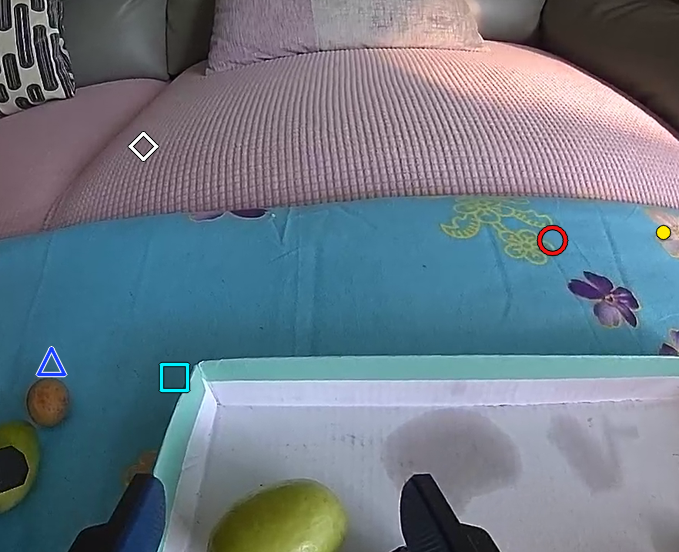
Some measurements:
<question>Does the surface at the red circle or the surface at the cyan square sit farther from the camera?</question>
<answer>surface at the red circle</answer>
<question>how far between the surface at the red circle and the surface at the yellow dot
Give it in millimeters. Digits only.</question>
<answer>115</answer>
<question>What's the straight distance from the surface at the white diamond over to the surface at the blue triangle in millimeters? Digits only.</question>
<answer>295</answer>
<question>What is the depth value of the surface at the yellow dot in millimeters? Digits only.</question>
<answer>311</answer>
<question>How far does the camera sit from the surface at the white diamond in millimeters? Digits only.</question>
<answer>466</answer>
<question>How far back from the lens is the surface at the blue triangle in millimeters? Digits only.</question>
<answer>245</answer>
